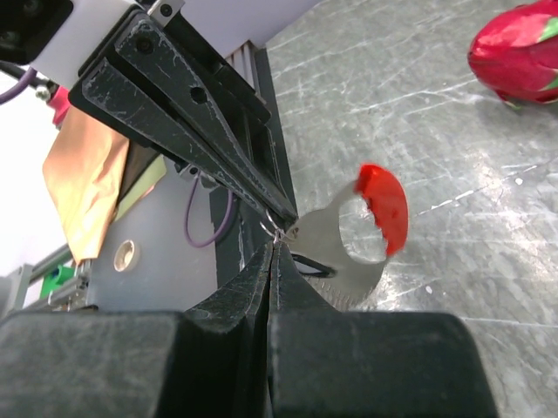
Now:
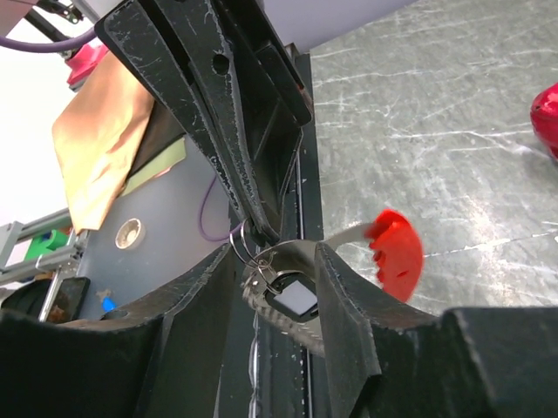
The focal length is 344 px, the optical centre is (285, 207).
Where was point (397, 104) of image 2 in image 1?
[352, 79]
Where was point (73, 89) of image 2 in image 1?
[59, 127]
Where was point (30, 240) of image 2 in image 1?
[41, 279]
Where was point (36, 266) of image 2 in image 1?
[48, 303]
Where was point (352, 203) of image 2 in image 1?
[322, 185]
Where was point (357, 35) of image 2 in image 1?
[307, 18]
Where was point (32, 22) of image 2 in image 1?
[4, 70]
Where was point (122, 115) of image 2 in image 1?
[102, 144]
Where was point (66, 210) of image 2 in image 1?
[67, 244]
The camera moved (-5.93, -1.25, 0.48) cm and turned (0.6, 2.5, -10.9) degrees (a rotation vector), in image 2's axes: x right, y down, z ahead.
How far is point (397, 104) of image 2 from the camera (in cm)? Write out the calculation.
Same point in image 1: (352, 79)
Lens distortion: small
Corrected for the turn = (352, 79) rotated by (-0.6, -2.5, 10.9) degrees = (359, 98)
Shift in x = 359 - 397 = -38 px
Pixels from centre = 359 - 285 = 74 px
Depth = (focal length · move right - pixels from centre · move ahead) / shift = (344 · (-5.93) - 74 · 0.48) / (-38) = (-2039.92 - 35.52) / (-38) = -2075.44 / (-38) = 54.6 cm
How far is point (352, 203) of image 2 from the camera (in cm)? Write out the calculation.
Same point in image 1: (322, 185)
Lens distortion: small
Corrected for the turn = (322, 185) rotated by (-0.6, -2.5, 10.9) degrees = (310, 195)
Shift in x = 310 - 352 = -42 px
Pixels from centre = 310 - 285 = 25 px
Depth = (focal length · move right - pixels from centre · move ahead) / shift = (344 · (-5.93) - 25 · 0.48) / (-42) = (-2039.92 - 12) / (-42) = -2051.92 / (-42) = 48.9 cm
